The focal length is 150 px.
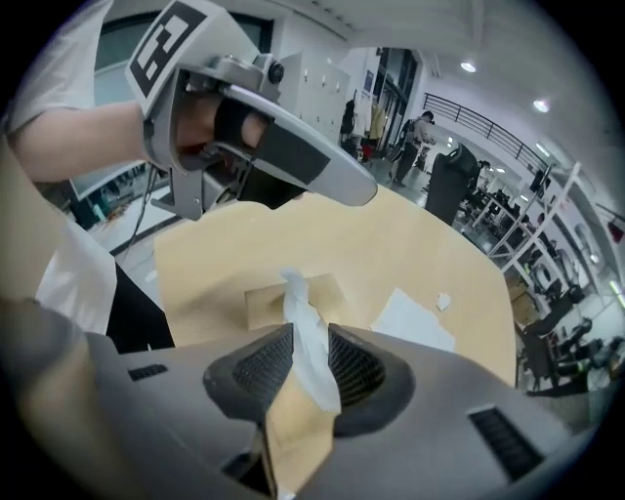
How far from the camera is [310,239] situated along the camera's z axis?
36.5cm

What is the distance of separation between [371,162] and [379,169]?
34.0 centimetres

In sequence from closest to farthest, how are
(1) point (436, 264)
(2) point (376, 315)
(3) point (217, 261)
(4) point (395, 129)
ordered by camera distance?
(2) point (376, 315), (3) point (217, 261), (1) point (436, 264), (4) point (395, 129)

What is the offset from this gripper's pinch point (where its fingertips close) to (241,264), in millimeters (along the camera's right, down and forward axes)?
(-137, -30, 189)

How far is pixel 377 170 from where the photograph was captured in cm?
302.7

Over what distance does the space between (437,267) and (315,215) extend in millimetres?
391

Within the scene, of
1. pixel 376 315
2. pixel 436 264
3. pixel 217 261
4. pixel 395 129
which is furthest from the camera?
pixel 395 129

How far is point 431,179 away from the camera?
0.645 m

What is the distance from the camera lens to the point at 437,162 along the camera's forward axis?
57.0 cm

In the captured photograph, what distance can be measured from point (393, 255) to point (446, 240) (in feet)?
1.117

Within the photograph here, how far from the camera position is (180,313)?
0.680ft

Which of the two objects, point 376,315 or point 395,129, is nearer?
point 376,315

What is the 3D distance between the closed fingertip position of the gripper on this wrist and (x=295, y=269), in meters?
0.197

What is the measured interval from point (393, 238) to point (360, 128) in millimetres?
2843

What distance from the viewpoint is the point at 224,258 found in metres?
0.300

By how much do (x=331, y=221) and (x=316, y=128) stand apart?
1871 millimetres

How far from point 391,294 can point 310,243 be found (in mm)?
214

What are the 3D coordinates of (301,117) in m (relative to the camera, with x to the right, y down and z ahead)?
(-0.098, -1.538, 1.331)

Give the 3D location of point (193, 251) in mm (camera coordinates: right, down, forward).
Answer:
(-277, -5, 301)

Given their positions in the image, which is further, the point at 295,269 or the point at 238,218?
the point at 238,218

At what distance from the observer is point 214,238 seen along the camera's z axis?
33.4cm

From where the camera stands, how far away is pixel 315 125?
151.6 centimetres

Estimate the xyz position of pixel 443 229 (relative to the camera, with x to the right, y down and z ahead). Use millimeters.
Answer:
(594, -108, 522)

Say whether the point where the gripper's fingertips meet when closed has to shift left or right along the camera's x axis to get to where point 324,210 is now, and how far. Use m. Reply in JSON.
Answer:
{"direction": "right", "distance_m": 0.054}

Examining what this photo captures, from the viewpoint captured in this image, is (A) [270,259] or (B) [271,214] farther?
(B) [271,214]

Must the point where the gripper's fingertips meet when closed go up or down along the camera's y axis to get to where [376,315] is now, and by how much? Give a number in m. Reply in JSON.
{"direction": "down", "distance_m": 0.060}

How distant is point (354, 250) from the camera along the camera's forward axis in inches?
13.96
